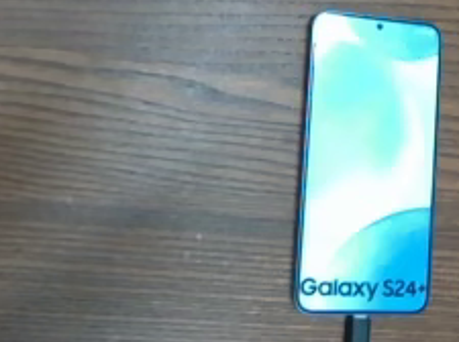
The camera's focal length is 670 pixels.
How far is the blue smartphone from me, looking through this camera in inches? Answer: 13.8
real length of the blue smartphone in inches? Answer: 6.2
